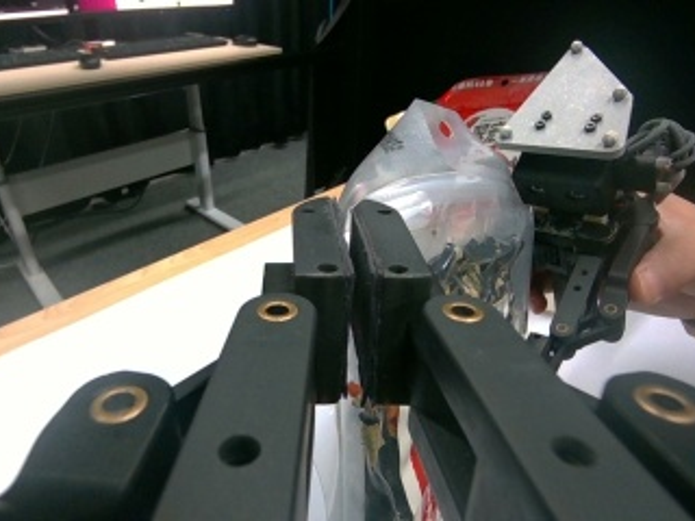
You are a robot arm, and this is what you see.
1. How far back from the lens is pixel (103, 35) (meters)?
1.933 meters
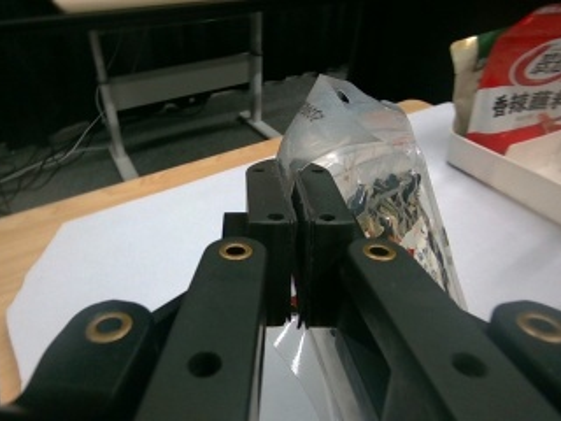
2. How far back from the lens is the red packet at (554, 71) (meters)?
0.473 meters
